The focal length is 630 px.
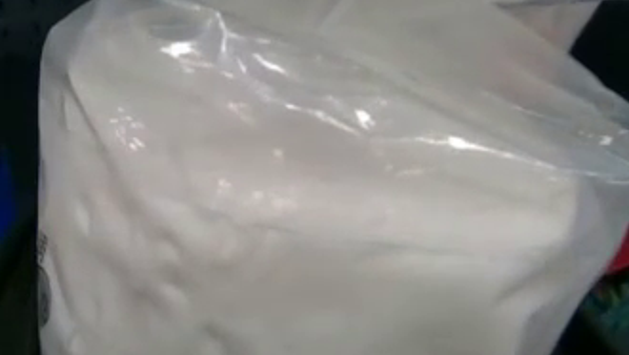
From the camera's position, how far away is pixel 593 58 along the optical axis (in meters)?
0.617

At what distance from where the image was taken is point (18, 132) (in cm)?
42.2

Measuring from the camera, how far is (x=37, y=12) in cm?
46.5

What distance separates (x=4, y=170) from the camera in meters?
0.323
